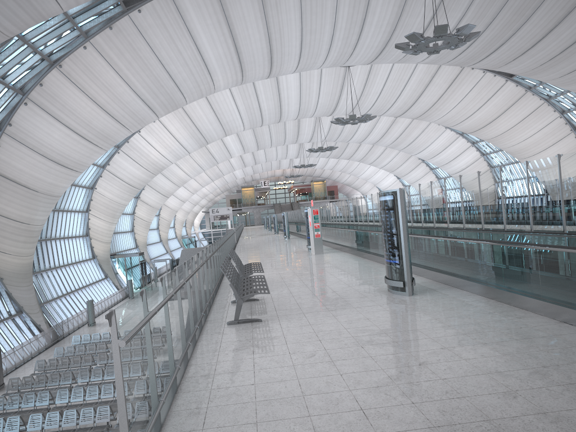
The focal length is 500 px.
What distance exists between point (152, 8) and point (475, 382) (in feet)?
82.1

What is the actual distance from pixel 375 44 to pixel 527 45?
9860mm

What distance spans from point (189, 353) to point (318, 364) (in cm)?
174

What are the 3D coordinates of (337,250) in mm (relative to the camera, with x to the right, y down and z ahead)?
(2040, 1418, 20444)

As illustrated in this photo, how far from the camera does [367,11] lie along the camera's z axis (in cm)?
2846

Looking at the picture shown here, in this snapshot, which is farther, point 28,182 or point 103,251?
point 103,251

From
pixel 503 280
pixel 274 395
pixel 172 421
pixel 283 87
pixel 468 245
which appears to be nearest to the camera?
pixel 172 421

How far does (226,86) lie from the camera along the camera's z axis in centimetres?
3418

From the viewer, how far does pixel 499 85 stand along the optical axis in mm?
46137

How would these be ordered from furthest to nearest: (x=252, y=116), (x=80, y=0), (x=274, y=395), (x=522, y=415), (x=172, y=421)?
(x=252, y=116), (x=80, y=0), (x=274, y=395), (x=172, y=421), (x=522, y=415)

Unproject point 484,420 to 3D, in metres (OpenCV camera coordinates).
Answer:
(1.40, 1.45, 3.54)

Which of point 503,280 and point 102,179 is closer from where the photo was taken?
point 503,280

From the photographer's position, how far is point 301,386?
460 cm

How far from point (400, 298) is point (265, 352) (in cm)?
344

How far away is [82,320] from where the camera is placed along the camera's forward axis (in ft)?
120

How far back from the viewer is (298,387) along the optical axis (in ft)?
15.0

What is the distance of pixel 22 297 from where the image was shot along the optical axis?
101ft

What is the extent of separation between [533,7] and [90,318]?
3497 centimetres

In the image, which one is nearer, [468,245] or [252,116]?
[468,245]

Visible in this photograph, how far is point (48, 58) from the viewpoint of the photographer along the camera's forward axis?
2417 centimetres

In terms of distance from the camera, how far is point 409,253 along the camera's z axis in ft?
28.8

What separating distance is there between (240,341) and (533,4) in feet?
98.6

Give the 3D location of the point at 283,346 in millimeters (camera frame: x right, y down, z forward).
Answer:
(-51, 1586, 6049)
